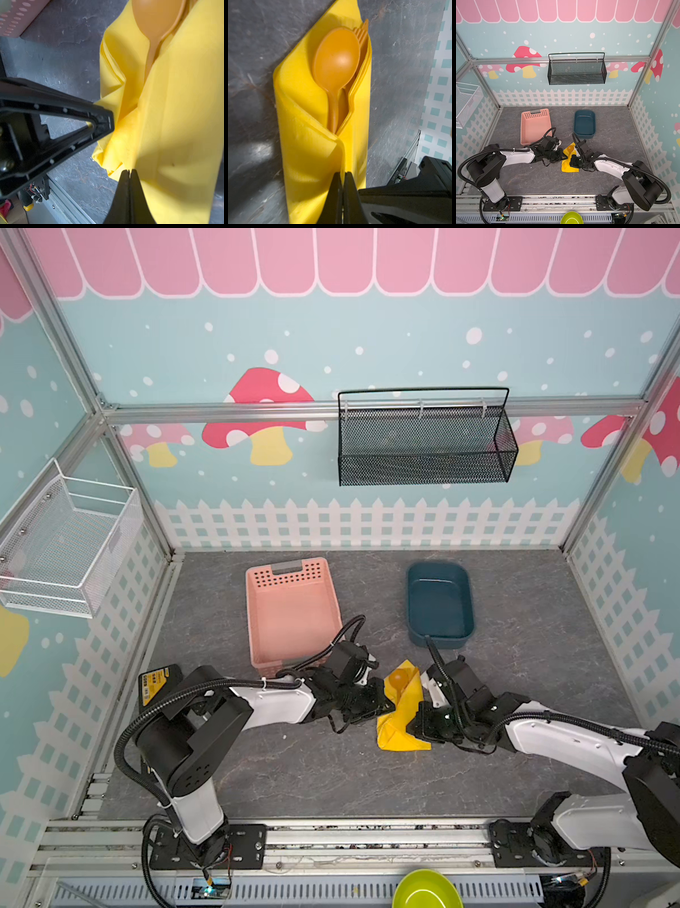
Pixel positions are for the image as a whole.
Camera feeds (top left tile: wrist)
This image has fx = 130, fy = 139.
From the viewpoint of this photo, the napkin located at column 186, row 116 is 7.7 centimeters away.
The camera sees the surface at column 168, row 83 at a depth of 7.9 centimeters.
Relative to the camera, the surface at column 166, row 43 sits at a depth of 8.1 centimeters.
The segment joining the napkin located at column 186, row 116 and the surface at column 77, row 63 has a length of 14.4 centimeters.
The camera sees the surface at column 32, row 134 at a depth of 10.4 centimeters.
